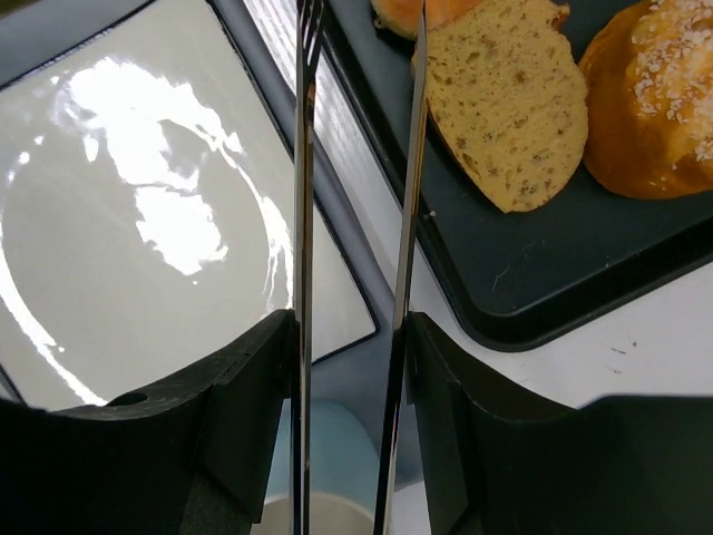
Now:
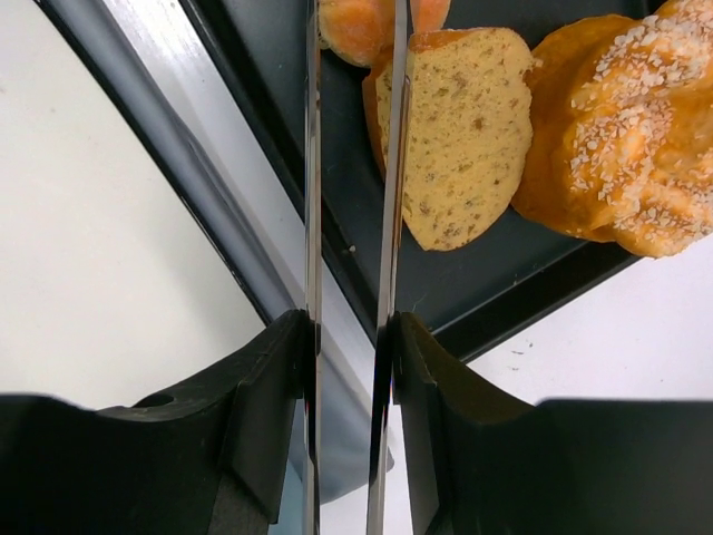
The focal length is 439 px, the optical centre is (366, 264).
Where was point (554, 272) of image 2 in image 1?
[652, 254]
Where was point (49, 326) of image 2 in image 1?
[181, 254]
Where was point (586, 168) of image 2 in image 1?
[651, 92]
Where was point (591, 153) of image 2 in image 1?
[654, 75]
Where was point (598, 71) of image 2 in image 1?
[654, 2]
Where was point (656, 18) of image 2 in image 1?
out of view
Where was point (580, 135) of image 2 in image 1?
[642, 62]
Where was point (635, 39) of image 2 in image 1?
out of view
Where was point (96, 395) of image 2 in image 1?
[205, 323]
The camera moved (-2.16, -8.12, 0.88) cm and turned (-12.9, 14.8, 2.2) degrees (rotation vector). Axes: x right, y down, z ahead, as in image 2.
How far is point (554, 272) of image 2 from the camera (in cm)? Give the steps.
Same point in image 1: (652, 254)
Lens distortion: small
Corrected for the turn = (652, 254) rotated by (12.9, -14.8, -2.2) degrees = (515, 152)
Disparity in y = 152 - 272 = -120 px
Pixels from centre = 152 - 264 = -112 px
Depth = (focal length * move down - pixels from centre * move ahead) / disparity = (439 * (-8.12) - (-112) * 0.88) / (-120) = (-3564.68 - (-98.56)) / (-120) = -3466.12 / (-120) = 28.9 cm
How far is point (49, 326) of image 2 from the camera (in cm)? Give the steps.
Same point in image 1: (181, 254)
Lens distortion: small
Corrected for the turn = (181, 254) rotated by (12.9, -14.8, -2.2) degrees = (15, 153)
Disparity in y = 153 - 326 = -173 px
Pixels from centre = 153 - 264 = -111 px
Depth = (focal length * move down - pixels from centre * move ahead) / disparity = (439 * (-8.12) - (-111) * 0.88) / (-173) = (-3564.68 - (-97.68)) / (-173) = -3467 / (-173) = 20.0 cm
